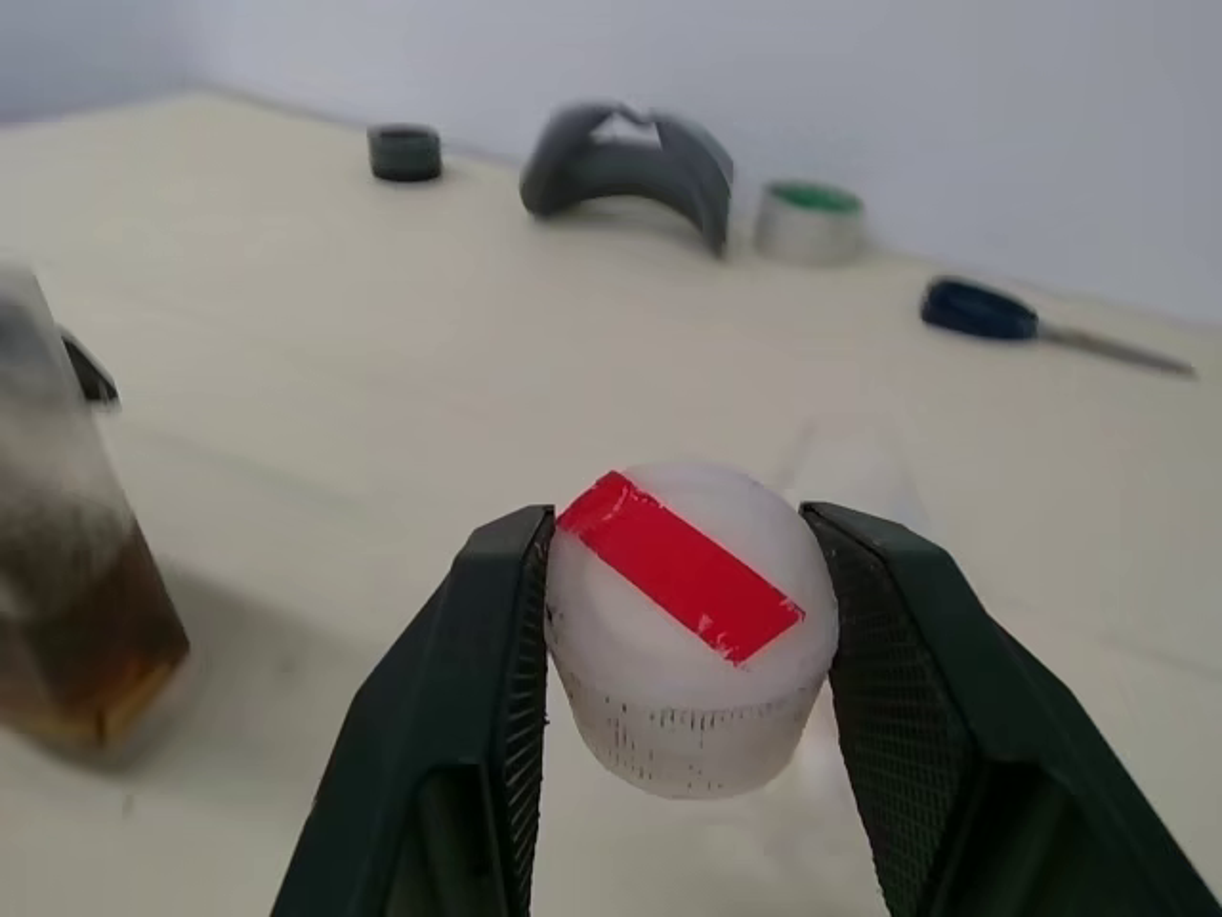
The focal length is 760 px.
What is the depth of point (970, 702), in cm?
6.1
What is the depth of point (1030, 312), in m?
0.515
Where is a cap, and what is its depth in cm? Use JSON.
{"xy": [688, 619], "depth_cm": 7.8}
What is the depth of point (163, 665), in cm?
21.2
